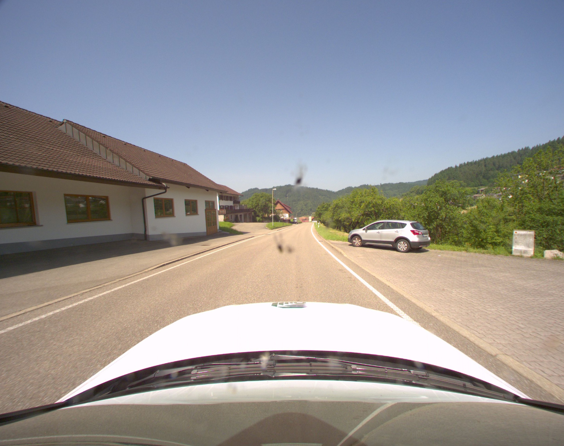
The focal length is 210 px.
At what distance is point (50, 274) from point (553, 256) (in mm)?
18024

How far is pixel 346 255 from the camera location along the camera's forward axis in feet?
31.0

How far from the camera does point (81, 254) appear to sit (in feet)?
31.0

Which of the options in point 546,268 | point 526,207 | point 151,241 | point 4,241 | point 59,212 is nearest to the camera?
point 546,268

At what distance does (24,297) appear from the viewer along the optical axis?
4.51 meters

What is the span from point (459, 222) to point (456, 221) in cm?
60

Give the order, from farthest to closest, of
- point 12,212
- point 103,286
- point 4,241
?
1. point 12,212
2. point 4,241
3. point 103,286

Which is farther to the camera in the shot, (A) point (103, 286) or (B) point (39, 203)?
(B) point (39, 203)

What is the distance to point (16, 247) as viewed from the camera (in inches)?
346

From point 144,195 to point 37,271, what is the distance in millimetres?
8692

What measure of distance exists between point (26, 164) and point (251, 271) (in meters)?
8.81

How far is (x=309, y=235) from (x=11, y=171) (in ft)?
66.7

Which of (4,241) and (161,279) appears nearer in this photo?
(161,279)

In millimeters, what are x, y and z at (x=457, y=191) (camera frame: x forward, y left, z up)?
(16202, -13187, 2309)

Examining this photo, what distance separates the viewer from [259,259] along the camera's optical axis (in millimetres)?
8821

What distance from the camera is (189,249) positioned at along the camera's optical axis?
11.9m

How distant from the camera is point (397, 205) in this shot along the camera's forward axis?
23.4 metres

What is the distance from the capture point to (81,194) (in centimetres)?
1146

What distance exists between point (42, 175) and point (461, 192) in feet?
79.6

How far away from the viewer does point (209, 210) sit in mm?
24082

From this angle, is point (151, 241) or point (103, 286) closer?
point (103, 286)

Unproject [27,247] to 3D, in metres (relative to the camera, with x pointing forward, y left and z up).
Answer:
(9.15, 11.18, -1.09)

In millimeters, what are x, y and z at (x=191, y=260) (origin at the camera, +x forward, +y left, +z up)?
(8900, 3976, -1616)
